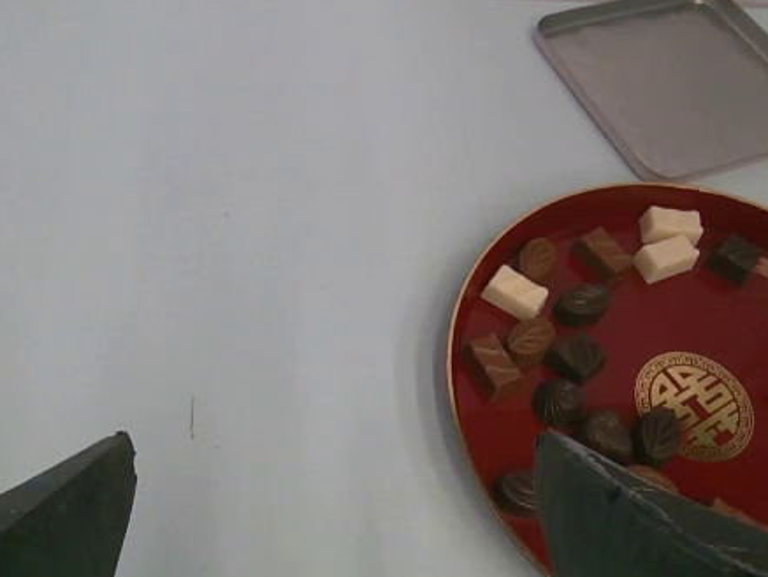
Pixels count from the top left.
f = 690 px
(1) Interpolating halfway from the white cube at (659, 224) toward the cream-white chocolate at (512, 292), is the new point to the right or left of where you started?
Solution: Left
(2) Suppose the image is cut down the middle and the two halves trade places. Would the dark chocolate at (573, 356) then sit in the right-hand half?
Solution: No
(3) A horizontal scan of the image sees the cream-white chocolate at (512, 292) before the white cube at (659, 224). At which edge, right or left, does the scan finish?
Solution: Right
(4) Hit the dark chocolate at (573, 356) from its right side, as seen in the image: would it move toward the picture's middle?
Solution: Yes
